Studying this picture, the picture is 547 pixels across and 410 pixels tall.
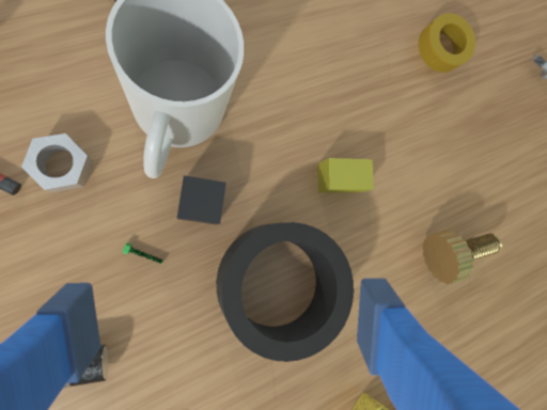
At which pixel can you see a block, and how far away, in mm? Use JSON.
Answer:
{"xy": [201, 200], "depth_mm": 284}

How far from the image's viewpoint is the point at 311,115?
347 mm

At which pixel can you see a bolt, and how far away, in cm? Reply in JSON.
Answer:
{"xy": [141, 253], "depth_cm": 29.7}

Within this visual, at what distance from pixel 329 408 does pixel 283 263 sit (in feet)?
0.449

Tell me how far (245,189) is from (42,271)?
171mm

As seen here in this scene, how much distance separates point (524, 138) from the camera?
15.96 inches

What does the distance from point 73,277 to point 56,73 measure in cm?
16.3

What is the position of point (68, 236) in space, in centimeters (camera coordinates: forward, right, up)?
(29.0, -16.1, -2.5)

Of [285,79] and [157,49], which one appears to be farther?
[285,79]

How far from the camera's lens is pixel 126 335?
295 mm

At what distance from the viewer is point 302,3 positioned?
0.353 m

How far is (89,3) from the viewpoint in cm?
30.6

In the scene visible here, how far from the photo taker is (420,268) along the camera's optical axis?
36.3 centimetres

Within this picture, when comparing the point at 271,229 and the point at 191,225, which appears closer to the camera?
the point at 271,229

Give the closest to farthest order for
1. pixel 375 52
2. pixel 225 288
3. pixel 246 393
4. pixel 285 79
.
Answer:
pixel 225 288
pixel 246 393
pixel 285 79
pixel 375 52

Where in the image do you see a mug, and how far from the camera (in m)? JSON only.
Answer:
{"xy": [174, 68], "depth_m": 0.315}

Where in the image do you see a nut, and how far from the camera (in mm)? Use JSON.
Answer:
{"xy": [47, 150], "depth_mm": 279}

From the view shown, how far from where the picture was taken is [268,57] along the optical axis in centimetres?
34.0

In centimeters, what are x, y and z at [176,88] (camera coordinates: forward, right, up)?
(31.4, -8.2, 10.0)

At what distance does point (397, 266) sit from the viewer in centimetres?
35.7

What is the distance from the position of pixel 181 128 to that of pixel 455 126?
0.285 m
